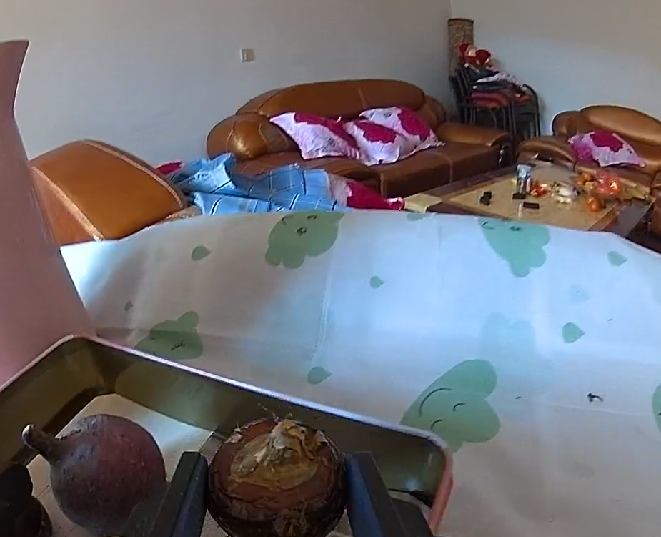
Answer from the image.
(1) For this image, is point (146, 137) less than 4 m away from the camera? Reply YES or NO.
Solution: YES
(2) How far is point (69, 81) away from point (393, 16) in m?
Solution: 2.68 m
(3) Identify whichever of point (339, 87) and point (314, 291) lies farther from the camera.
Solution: Point (339, 87)
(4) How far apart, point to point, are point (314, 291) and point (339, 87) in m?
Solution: 2.89 m
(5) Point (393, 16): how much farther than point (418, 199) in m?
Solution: 1.74 m
